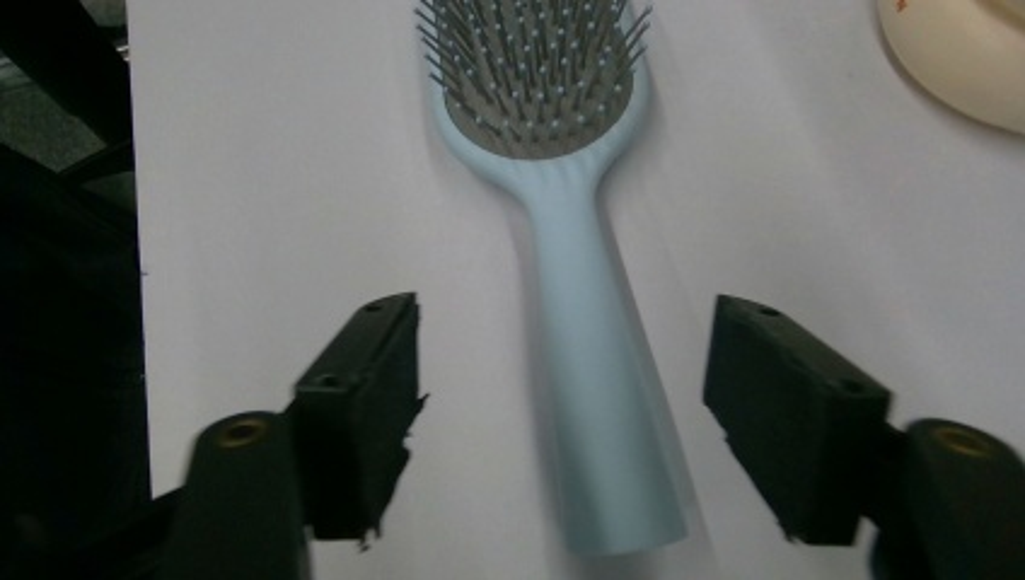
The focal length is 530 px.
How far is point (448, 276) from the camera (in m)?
0.173
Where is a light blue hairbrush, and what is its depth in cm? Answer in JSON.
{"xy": [540, 88], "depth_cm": 16.1}
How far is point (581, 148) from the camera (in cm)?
16.4
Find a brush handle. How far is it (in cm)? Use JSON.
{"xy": [617, 491], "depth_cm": 13.1}
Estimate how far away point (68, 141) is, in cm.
103.6
